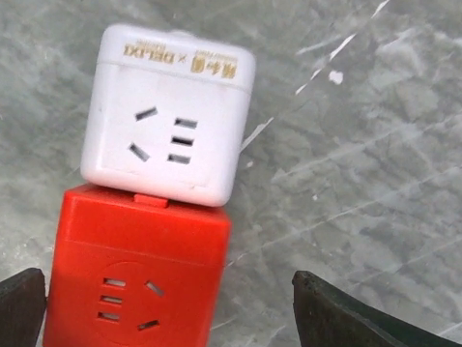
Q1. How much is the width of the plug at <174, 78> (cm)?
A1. About 5.5 cm

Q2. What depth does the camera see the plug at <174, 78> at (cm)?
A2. About 14.6 cm

